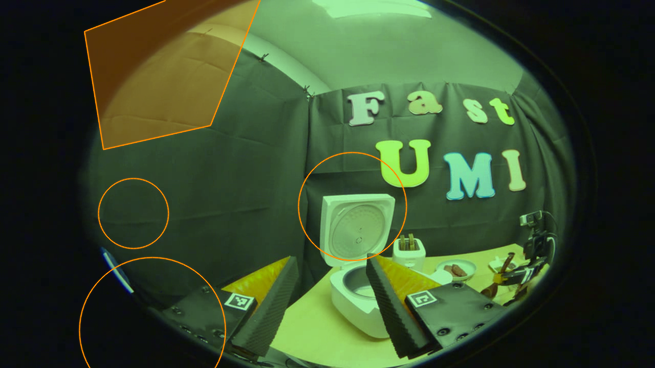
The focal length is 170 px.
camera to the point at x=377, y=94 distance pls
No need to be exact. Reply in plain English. 106 cm.
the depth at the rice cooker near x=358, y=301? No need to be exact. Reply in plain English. Approximately 31 cm.
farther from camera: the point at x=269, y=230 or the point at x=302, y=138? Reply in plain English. The farther one is the point at x=302, y=138.
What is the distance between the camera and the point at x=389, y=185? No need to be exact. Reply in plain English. Estimated at 96 cm.
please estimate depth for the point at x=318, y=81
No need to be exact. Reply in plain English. About 254 cm.
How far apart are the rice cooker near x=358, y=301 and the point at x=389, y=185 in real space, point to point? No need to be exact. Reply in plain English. That's roughly 80 cm.
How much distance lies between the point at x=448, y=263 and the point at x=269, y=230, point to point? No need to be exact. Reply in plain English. About 101 cm apart.
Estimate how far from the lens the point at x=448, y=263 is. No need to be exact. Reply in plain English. I'd estimate 57 cm.
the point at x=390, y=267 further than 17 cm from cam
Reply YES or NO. NO
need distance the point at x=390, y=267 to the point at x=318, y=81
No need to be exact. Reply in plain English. It comes to 342 cm.
